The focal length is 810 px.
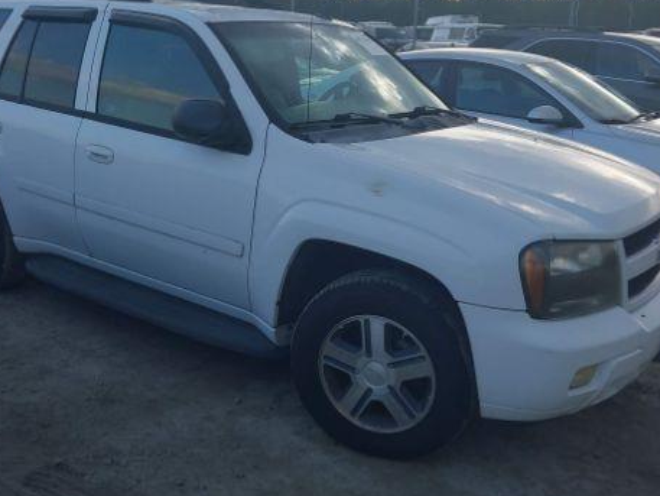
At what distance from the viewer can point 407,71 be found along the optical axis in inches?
188

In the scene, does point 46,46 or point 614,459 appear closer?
point 614,459

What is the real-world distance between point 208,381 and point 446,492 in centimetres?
141

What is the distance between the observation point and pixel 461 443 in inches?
142

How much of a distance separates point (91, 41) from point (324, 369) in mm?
2256

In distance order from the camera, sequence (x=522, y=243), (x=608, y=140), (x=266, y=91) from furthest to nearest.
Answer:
(x=608, y=140), (x=266, y=91), (x=522, y=243)

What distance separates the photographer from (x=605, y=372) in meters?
3.13

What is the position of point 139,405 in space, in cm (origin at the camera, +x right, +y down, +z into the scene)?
(-89, 74, 383)

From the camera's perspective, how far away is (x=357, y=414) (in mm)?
3433

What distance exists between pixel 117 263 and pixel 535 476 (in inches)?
91.5

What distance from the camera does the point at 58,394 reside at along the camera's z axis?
12.9ft

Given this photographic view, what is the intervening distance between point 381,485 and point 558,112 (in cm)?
379

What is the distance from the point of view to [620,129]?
6321mm

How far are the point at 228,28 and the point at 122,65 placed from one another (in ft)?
2.11

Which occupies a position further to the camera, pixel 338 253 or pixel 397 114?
pixel 397 114

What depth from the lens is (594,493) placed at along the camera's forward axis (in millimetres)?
3274

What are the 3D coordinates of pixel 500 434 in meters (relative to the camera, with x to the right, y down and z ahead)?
(0.76, 0.83, 3.71)

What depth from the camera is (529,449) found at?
360 cm

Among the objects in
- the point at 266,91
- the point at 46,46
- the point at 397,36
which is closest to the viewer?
the point at 266,91

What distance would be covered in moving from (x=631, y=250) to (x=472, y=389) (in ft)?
2.91

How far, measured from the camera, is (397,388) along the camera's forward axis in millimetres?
3313

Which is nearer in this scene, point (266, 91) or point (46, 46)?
point (266, 91)

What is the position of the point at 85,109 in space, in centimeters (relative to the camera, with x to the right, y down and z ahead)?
(-130, -74, 428)
